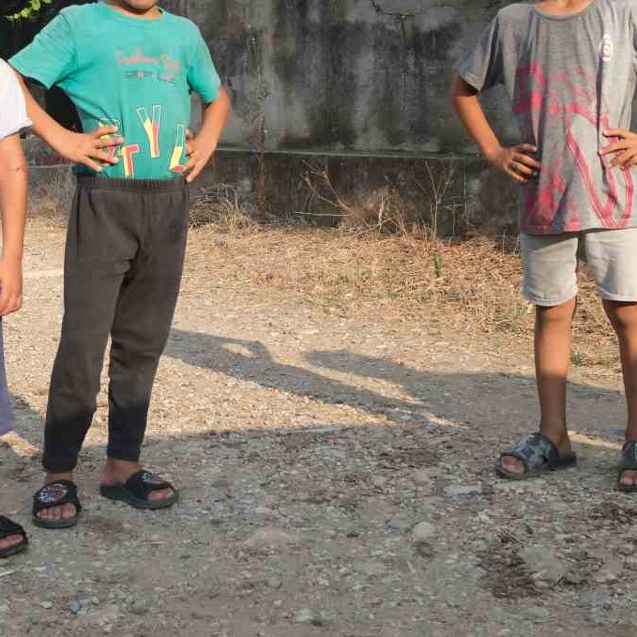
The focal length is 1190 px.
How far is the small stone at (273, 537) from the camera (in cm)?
308.4
